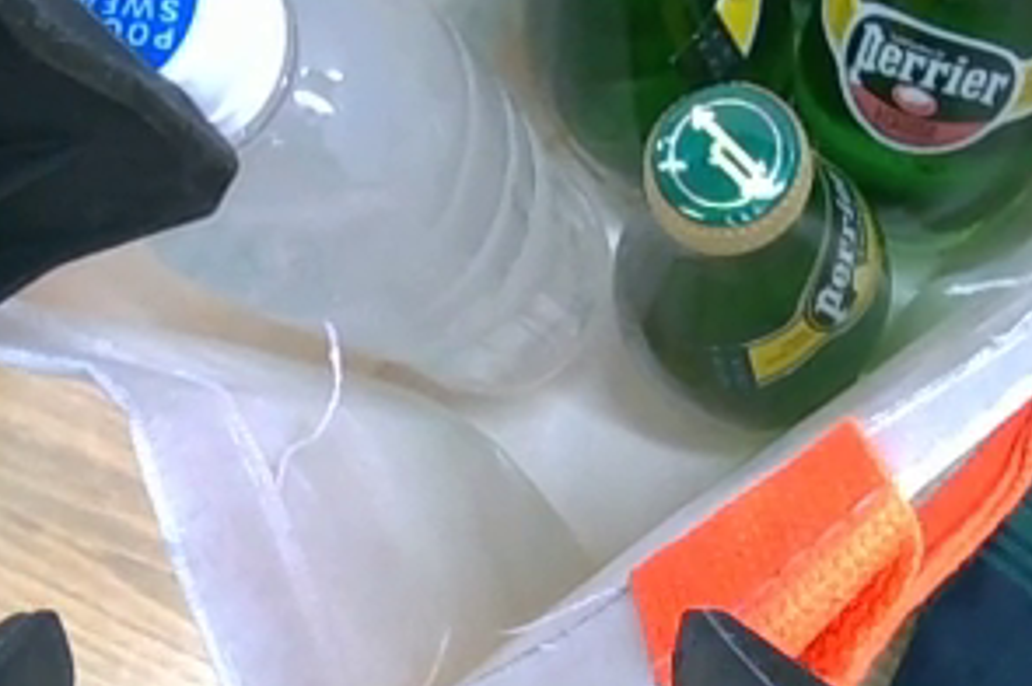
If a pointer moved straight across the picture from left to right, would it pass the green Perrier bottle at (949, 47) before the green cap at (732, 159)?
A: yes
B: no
B: no
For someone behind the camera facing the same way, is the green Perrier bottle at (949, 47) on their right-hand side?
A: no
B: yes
B: yes
